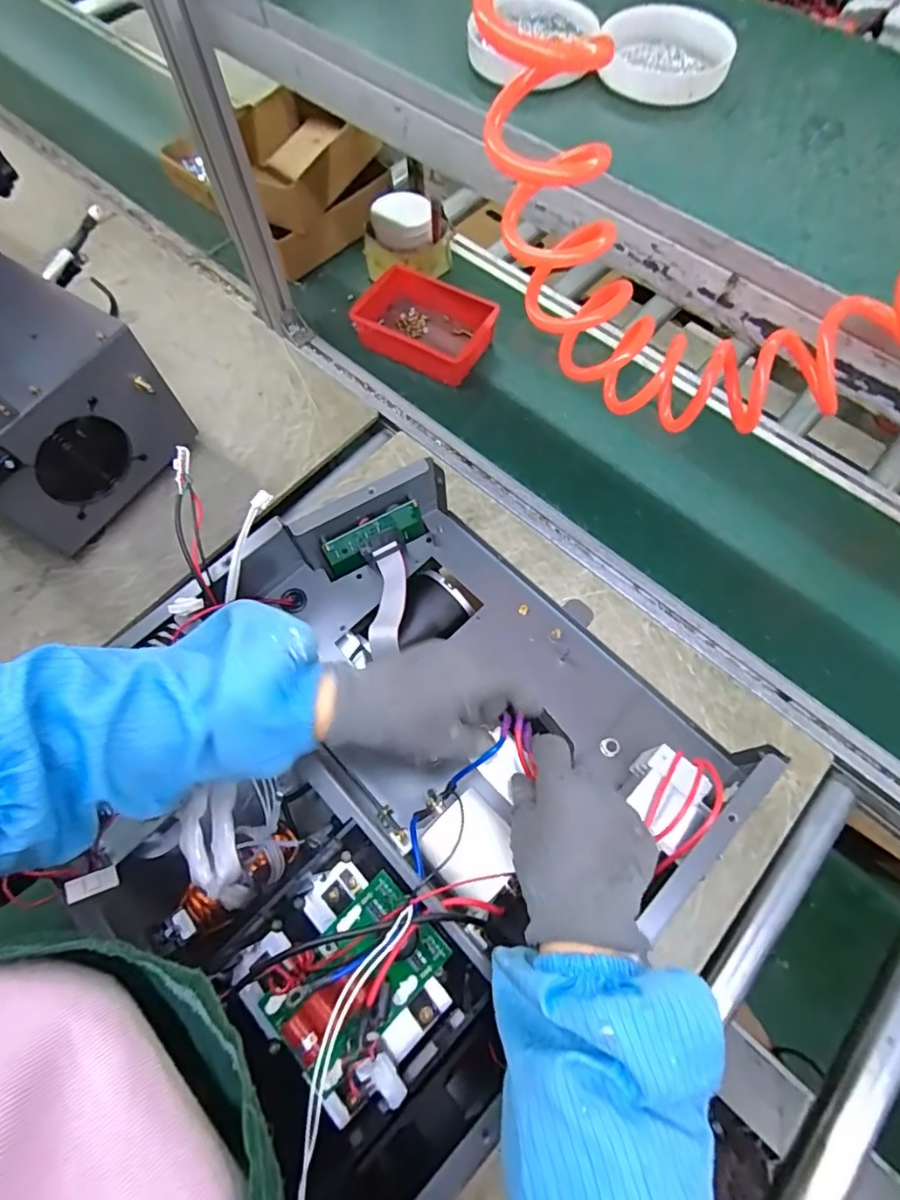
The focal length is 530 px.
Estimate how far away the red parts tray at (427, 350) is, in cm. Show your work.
Edge pixels: (362, 293), (486, 351)
True span ~ 21.5 cm
Span in pixels = sqrt((486 - 362)**2 + (351 - 293)**2) = 137 px
Distance = focal length * true span / span in pixels = 530 * 21.5 / 137 = 83.2 cm
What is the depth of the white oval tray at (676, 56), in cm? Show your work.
Edge pixels: (598, 72), (728, 72)
True span ~ 10.8 cm
Span in pixels = 728 - 598 = 130 px
Distance = focal length * true span / span in pixels = 530 * 10.8 / 130 = 44.0 cm
